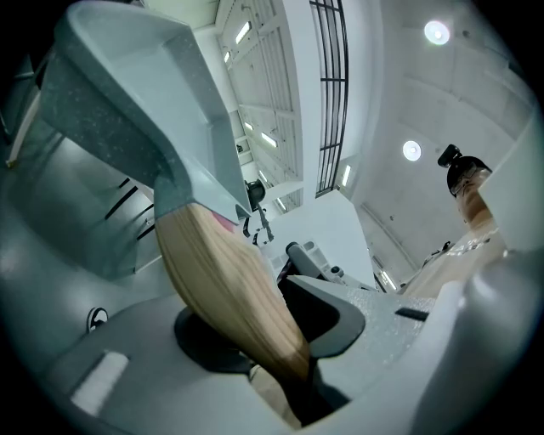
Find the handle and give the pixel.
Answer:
[232,288]

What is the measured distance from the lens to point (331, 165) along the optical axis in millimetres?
3265

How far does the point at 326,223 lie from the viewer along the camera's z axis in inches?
129.88

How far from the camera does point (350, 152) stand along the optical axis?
3.369 metres

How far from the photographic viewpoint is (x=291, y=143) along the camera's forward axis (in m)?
3.090

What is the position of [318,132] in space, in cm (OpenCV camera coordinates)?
(91.9, -168.7, 220.2)

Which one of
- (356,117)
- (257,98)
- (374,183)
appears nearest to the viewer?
(356,117)

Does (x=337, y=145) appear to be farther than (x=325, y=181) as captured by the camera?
No

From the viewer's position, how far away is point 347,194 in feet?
16.777

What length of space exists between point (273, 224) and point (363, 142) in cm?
384.3

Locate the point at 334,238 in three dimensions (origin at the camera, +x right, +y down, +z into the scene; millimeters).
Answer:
(1575, 550, 3032)

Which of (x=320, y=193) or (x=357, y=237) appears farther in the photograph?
(x=320, y=193)

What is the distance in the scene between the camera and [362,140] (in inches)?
124.19

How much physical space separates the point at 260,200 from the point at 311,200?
9.079 ft

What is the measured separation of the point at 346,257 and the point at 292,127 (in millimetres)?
3330

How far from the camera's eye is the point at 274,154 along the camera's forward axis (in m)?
4.528

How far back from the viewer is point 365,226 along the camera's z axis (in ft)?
19.248

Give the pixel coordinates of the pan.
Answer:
[128,110]

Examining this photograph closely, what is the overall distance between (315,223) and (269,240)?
1.341 metres
